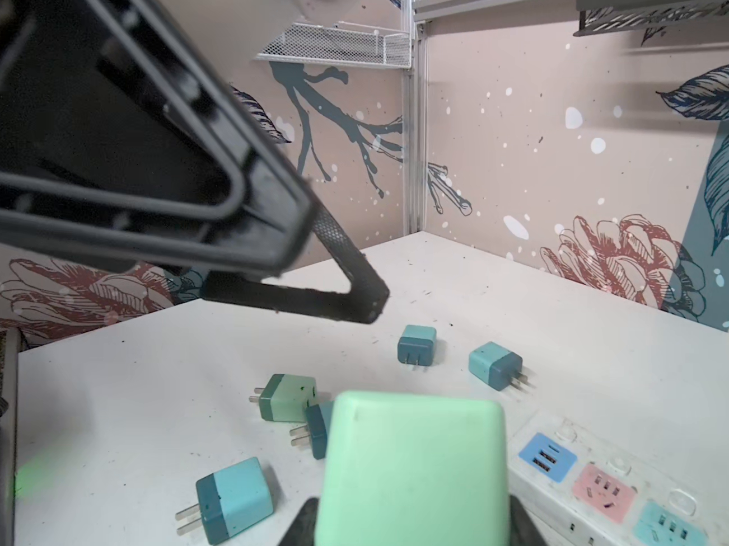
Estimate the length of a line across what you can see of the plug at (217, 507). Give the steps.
Physical span ~ 7.4 cm
Endpoints: (178, 527), (267, 482)
Span in the image = sqrt((267 - 178)**2 + (527 - 482)**2) = 100 px
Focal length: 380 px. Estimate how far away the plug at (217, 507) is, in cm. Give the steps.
Depth = focal length * physical span / span in the image = 380 * 7.4 / 100 = 28.1 cm
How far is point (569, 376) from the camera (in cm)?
42.7
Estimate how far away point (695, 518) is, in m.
0.251
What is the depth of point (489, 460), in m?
0.081
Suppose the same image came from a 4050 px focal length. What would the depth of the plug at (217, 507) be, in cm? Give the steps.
Depth = focal length * physical span / span in the image = 4050 * 7.4 / 100 = 299.7 cm
